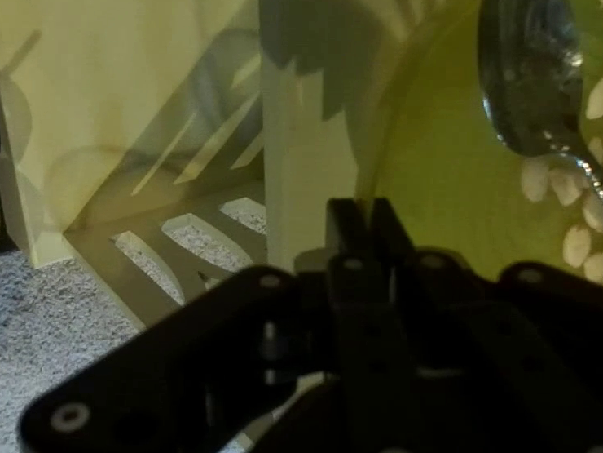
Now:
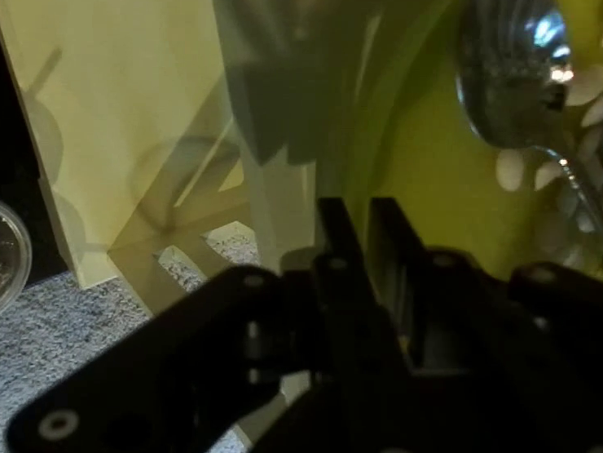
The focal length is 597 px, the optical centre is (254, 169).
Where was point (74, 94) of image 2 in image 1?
[47, 77]
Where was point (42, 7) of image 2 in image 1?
out of view
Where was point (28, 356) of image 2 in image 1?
out of view
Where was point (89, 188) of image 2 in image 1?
[51, 170]
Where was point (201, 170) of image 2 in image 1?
[159, 163]
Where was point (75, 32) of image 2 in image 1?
[55, 18]
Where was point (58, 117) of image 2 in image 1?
[29, 99]
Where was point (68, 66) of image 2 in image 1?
[44, 50]
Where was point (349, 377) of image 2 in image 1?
on the gripper
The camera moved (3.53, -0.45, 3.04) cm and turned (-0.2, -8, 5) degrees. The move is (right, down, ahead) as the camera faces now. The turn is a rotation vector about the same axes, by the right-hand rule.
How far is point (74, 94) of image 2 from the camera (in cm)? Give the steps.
Match in image 1: (47, 77)
Lens distortion: small
With the camera's turn undone = (47, 77) rotated by (0.2, 8, -5) degrees = (130, 93)
Disparity in x = 130 - 74 = 56 px
Pixels from centre = 130 - 254 = -124 px
Depth = (focal length × move right - pixels from centre × move ahead) / disparity = (597 × 3.53 - (-124) × 3.04) / 56 = (2107.41 - (-376.96)) / 56 = 2484.37 / 56 = 44.4 cm
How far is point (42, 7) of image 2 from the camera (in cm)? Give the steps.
Match in image 1: out of view, so can't triangulate
Depth ≈ 42.2 cm
